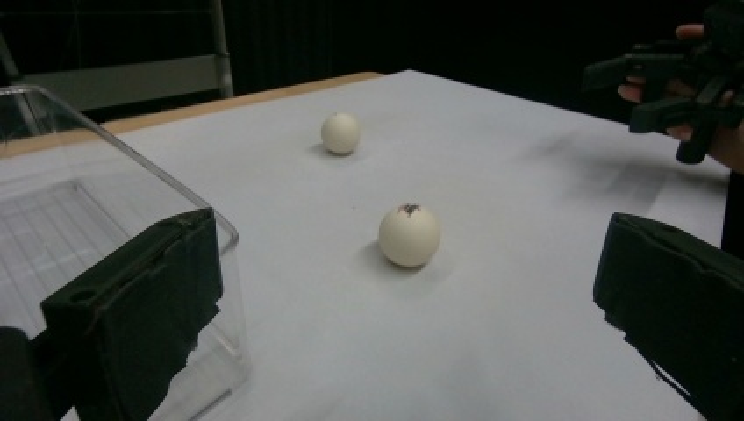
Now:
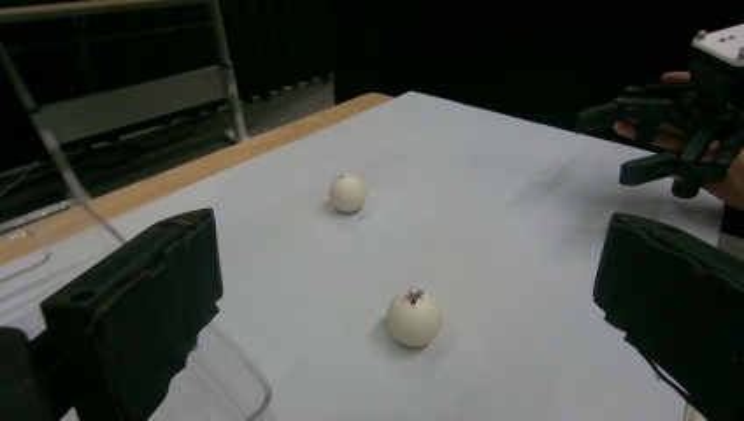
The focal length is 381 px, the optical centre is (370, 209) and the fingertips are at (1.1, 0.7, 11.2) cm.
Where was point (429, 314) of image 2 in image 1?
[426, 227]
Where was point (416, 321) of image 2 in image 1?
[413, 234]
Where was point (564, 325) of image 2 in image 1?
[568, 263]
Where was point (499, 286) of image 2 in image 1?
[499, 224]
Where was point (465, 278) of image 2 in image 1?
[464, 214]
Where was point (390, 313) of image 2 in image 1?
[382, 230]
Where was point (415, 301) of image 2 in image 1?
[412, 211]
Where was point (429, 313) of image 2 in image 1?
[426, 225]
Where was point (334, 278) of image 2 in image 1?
[322, 206]
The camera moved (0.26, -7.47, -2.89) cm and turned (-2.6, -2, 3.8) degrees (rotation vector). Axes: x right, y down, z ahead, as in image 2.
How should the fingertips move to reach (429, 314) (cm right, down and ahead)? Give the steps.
In image 1: (426, 227)
Lens distortion: small
Corrected for the turn = (426, 227) rotated by (2.6, 2, -3.8) degrees = (440, 206)
Disparity in y = 206 - 314 = -108 px
Pixels from centre = 206 - 209 = -3 px
Depth = (focal length * move down - pixels from centre * move ahead) / disparity = (381 * (-7.47) - (-3) * (-2.89)) / (-108) = (-2846.07 - 8.67) / (-108) = -2854.74 / (-108) = 26.4 cm
Right of the camera = (x - centre x) * depth / focal length = (429 - 370) * 26.4 / 381 = 4.1 cm
Down from the camera = (y - centre y) * depth / focal length = (314 - 209) * 26.4 / 381 = 7.3 cm
From the fingertips = (right, down, depth) - fingertips = (4.1, 7.3, 26.4) - (1.1, 0.7, 11.2) = (3.0, 6.6, 15.2) cm
Between the fingers? no
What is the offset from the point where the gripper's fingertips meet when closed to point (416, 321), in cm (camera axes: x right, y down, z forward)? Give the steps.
In image 1: (413, 234)
Lens distortion: small
Corrected for the turn = (413, 234) rotated by (2.6, 2, -3.8) degrees = (427, 213)
Disparity in y = 213 - 321 = -108 px
Pixels from centre = 213 - 209 = 4 px
Depth = (focal length * move down - pixels from centre * move ahead) / disparity = (381 * (-7.47) - 4 * (-2.89)) / (-108) = (-2846.07 - (-11.56)) / (-108) = -2834.51 / (-108) = 26.2 cm
Right of the camera = (x - centre x) * depth / focal length = (416 - 370) * 26.2 / 381 = 3.2 cm
Down from the camera = (y - centre y) * depth / focal length = (321 - 209) * 26.2 / 381 = 7.7 cm
From the fingertips = (right, down, depth) - fingertips = (3.2, 7.7, 26.2) - (1.1, 0.7, 11.2) = (2.1, 7.0, 15.0) cm
Between the fingers? no
